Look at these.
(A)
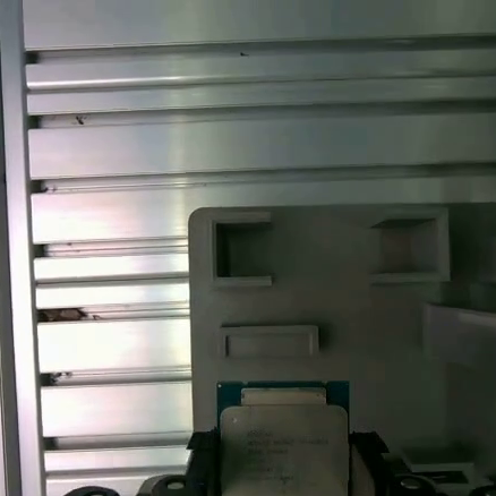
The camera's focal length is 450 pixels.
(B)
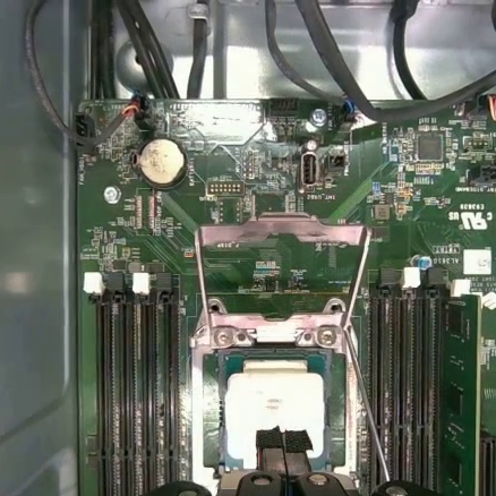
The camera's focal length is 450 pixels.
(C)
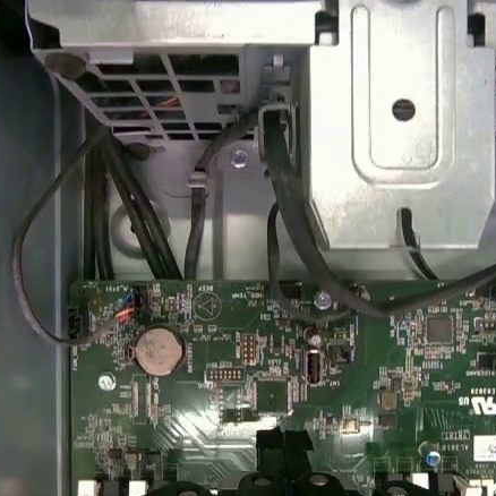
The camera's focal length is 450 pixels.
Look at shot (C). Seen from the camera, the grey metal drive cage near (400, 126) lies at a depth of 11.5 cm.
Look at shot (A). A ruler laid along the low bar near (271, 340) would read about 5.5 cm.
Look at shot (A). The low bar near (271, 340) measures 1.7 cm across.
